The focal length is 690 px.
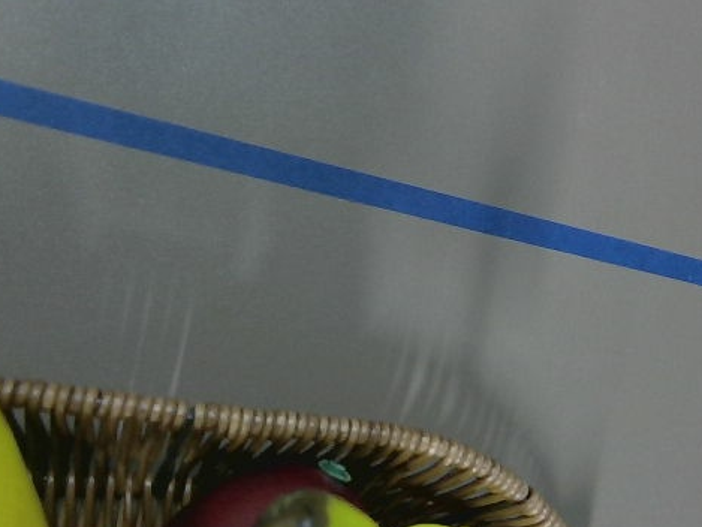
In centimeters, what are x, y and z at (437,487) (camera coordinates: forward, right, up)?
(21.4, 2.7, -7.0)

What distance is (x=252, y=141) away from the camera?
221mm

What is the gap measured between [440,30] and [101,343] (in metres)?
0.15

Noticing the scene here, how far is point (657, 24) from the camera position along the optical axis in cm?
26.4

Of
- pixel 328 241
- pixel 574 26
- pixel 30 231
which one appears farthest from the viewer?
pixel 574 26

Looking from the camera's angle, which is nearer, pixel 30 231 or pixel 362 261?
pixel 30 231

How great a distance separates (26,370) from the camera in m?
0.20

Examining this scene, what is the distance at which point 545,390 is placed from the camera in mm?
263

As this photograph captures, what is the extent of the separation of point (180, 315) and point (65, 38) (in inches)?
3.49

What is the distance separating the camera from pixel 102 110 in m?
0.21

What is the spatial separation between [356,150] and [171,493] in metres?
0.12

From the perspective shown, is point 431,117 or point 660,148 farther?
point 660,148

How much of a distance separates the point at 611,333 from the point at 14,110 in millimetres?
223

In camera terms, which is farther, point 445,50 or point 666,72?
point 666,72

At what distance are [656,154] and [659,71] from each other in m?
0.03

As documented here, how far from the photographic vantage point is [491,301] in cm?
25.2

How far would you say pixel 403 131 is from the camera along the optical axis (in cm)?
23.6

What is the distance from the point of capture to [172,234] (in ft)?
0.71

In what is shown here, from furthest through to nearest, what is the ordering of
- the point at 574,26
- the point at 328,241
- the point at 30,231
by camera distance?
1. the point at 574,26
2. the point at 328,241
3. the point at 30,231

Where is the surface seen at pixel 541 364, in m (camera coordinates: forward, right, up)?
(0.261, 0.072, -0.038)

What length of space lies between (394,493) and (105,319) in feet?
0.35

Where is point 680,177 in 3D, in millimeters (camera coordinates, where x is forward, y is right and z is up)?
(273, 129, 34)

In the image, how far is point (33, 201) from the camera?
20.2 cm
